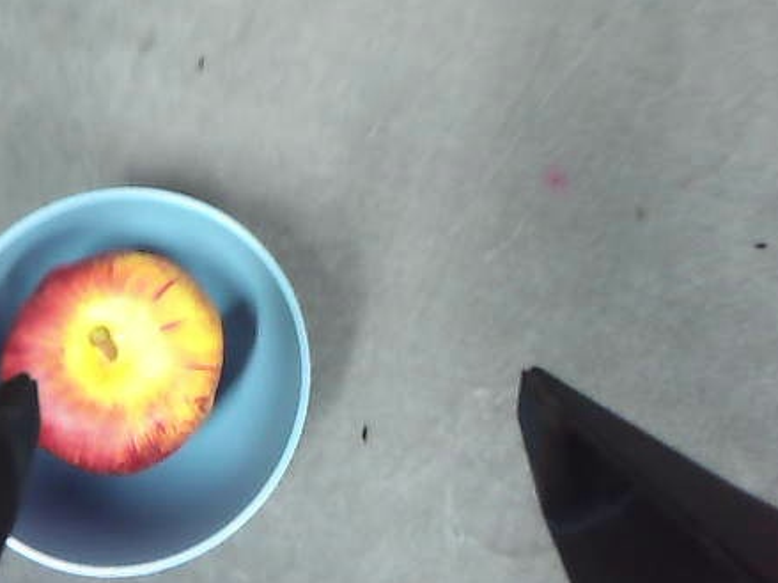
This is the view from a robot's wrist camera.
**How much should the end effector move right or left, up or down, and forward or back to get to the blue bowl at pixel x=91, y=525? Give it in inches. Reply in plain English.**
Estimate: 2.4 inches left, 4.6 inches down and 3.9 inches forward.

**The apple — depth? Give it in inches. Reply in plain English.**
9.8 inches, roughly.

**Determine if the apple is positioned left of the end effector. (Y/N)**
Y

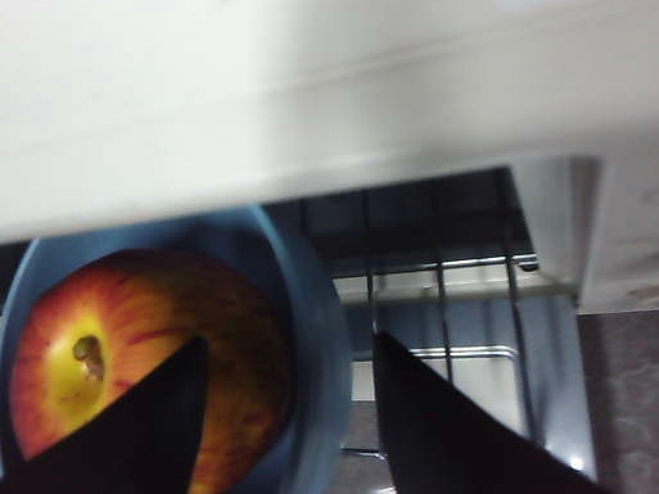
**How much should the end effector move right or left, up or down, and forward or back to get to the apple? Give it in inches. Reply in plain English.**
Estimate: 1.6 inches left, 0.1 inches up and 0.5 inches forward.

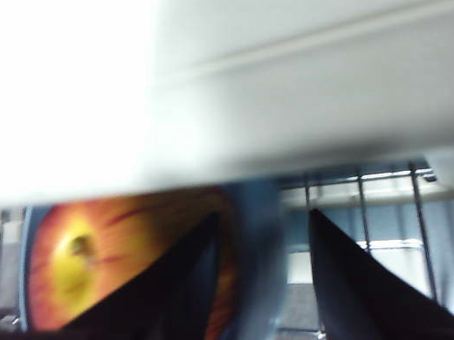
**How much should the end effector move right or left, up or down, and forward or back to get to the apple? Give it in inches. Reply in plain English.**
Estimate: 2.2 inches left, 0.4 inches down and 0.2 inches forward.

